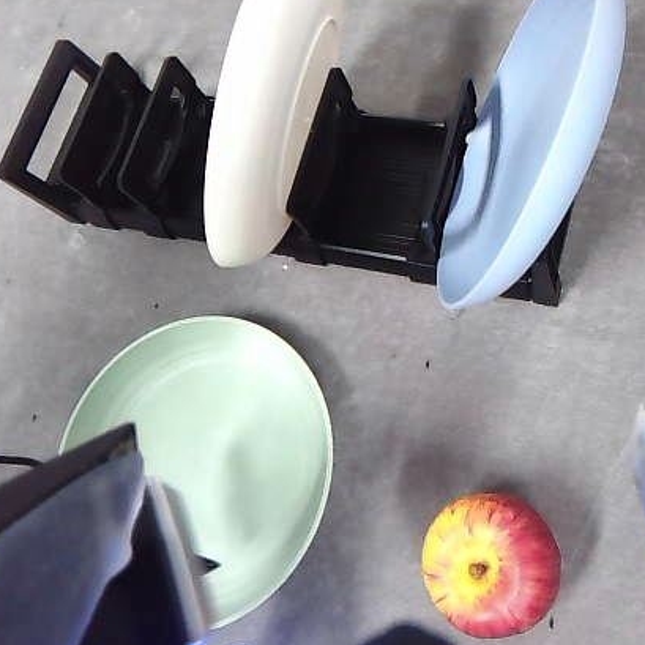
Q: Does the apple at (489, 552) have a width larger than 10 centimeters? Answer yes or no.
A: no
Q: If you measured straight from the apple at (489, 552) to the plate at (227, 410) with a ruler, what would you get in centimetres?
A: 21.3 centimeters
